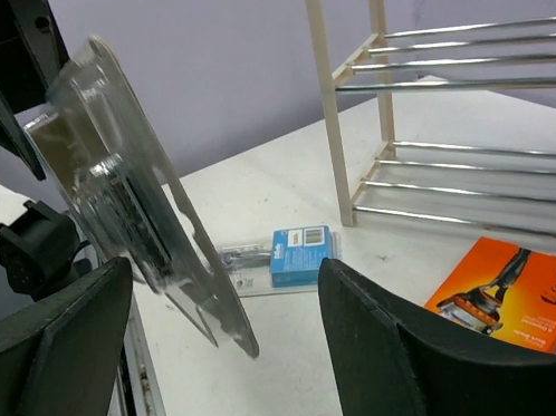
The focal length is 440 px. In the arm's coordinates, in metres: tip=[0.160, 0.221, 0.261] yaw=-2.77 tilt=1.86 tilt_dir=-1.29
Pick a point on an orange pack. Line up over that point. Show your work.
Orange pack: pixel (511, 293)
Where the gripper would land: below the picture
Offset right in the picture ≈ 0.203 m
Offset up in the picture ≈ 0.173 m
Picture right, in the arm's axes = (cos(yaw), sin(yaw)) = (cos(-2.77), sin(-2.77)) = (-0.932, -0.363)
Picture up, in the arm's axes = (-sin(yaw), cos(yaw)) = (0.363, -0.932)
Move = offset right * picture right + offset up * picture up = 0.203 * (-0.932, -0.363) + 0.173 * (0.363, -0.932) = (-0.126, -0.235) m
Target = tip + move = (0.160, 0.221) + (-0.126, -0.235) = (0.034, -0.014) m
Distance to move = sqrt((-0.126)^2 + (-0.235)^2) = 0.267 m
Lined up before moving (within 0.02 m)? 0.267 >= 0.02, so no
